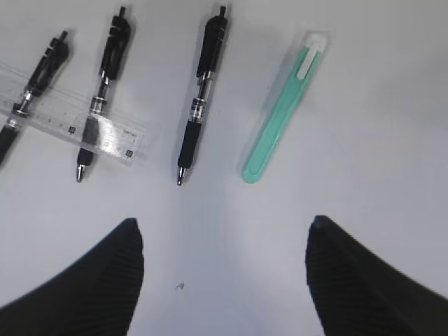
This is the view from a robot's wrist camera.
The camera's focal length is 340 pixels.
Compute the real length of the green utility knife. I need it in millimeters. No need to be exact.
129 millimeters.
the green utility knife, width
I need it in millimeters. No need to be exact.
15 millimeters.
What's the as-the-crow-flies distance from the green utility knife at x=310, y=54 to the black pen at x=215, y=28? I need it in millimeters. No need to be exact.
76 millimeters.
